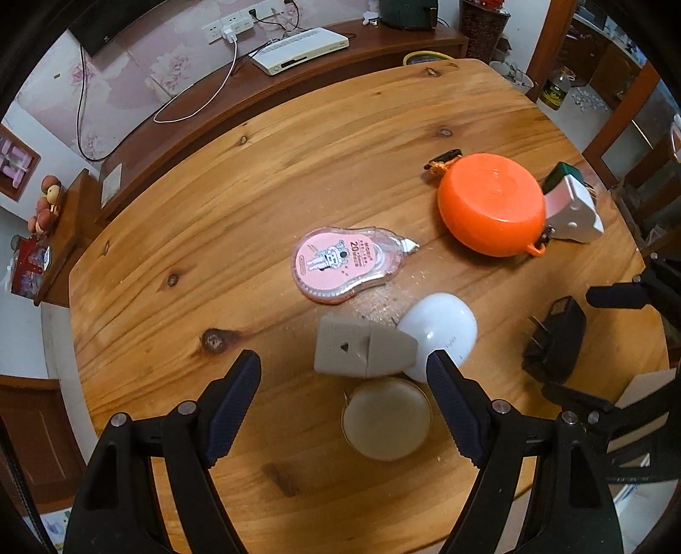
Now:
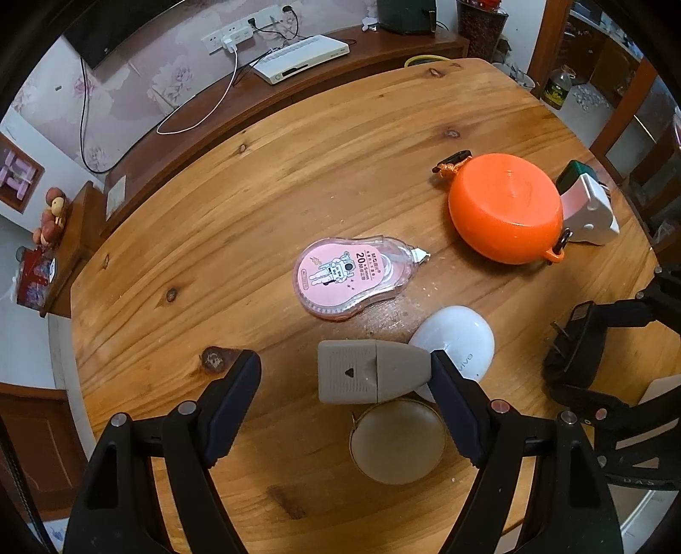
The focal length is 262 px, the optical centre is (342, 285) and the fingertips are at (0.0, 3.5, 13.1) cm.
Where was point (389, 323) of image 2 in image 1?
[379, 307]
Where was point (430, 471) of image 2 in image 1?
[417, 448]
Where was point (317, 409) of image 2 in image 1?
[311, 388]
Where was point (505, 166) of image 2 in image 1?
[491, 165]
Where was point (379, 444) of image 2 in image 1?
[370, 421]
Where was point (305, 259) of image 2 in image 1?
[303, 246]
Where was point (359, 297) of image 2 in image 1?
[353, 282]
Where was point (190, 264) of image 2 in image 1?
[191, 250]
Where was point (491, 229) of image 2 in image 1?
[477, 224]
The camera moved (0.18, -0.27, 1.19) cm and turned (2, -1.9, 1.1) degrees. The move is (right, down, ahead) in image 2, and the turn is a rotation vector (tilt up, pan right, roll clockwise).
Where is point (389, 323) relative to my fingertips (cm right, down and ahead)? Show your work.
In image 1: (379, 307)
Lens distortion: small
Corrected for the turn = (379, 307) rotated by (-2, 1.9, -1.1) degrees = (389, 316)
Disparity in y = 316 - 323 = -7 px, too small to triangulate
Estimated depth ≈ 15.1 cm
Right of the camera = (x - centre x) × depth / focal length = (389 - 342) × 15.1 / 262 = 2.7 cm
Down from the camera = (y - centre y) × depth / focal length = (323 - 285) × 15.1 / 262 = 2.2 cm
From the fingertips = (right, down, depth) - fingertips = (2.7, 2.2, 15.1) - (0.0, 3.5, 13.1) = (2.7, -1.3, 2.0) cm
Between the fingers? no
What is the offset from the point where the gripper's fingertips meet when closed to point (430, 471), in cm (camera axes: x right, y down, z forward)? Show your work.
In image 1: (417, 448)
Lens distortion: too large to triangulate
Estimated depth ≈ 11.1 cm
Right of the camera ≈ 4.9 cm
Down from the camera ≈ 10.2 cm
From the fingertips = (right, down, depth) - fingertips = (4.9, 10.2, 11.1) - (0.0, 3.5, 13.1) = (4.9, 6.7, -2.0) cm
Between the fingers? no
